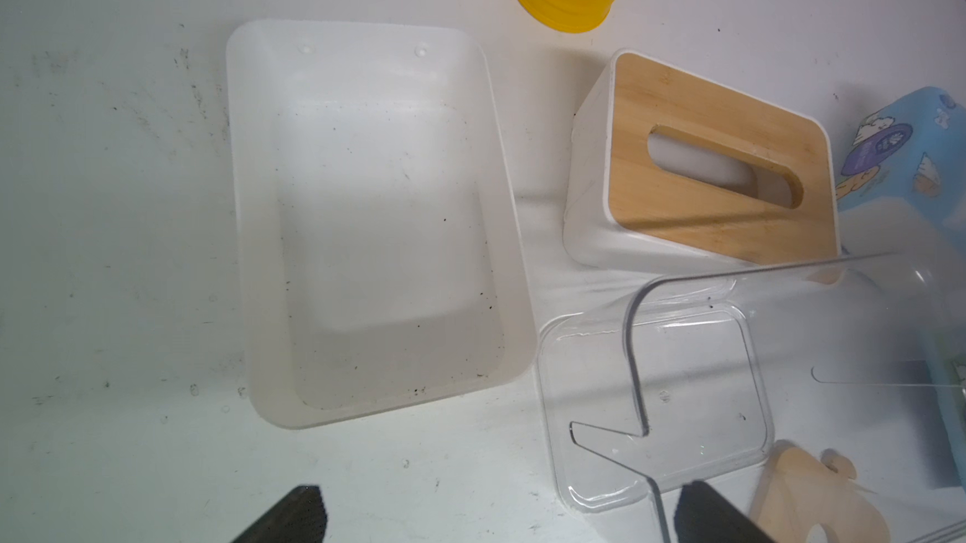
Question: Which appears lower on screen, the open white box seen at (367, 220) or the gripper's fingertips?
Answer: The gripper's fingertips are lower in the picture.

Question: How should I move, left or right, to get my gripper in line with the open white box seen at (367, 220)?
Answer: Compared with the jaws, the open white box seen at (367, 220) is off to the left.

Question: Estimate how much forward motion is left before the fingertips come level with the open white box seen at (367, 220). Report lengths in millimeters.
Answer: Ignoring sideways offset, the open white box seen at (367, 220) is ahead of the fingertips along the approach axis by 159 mm.

